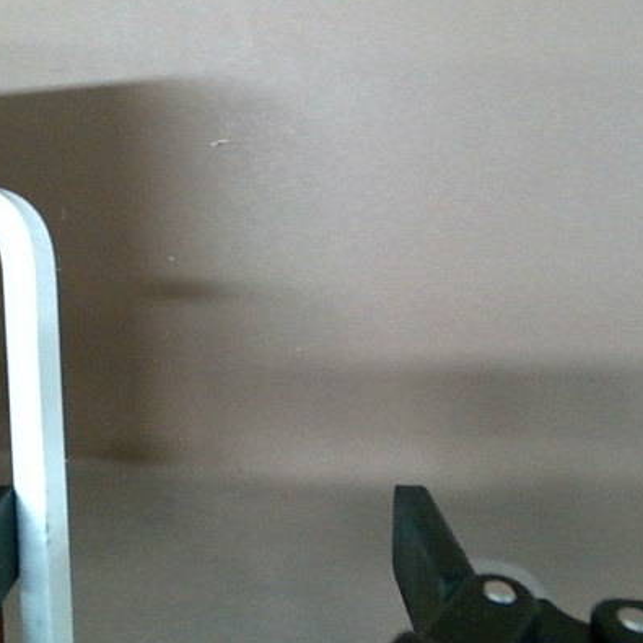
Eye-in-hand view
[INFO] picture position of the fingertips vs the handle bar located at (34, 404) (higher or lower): lower
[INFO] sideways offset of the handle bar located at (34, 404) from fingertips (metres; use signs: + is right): -0.04
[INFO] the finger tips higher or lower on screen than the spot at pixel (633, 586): higher
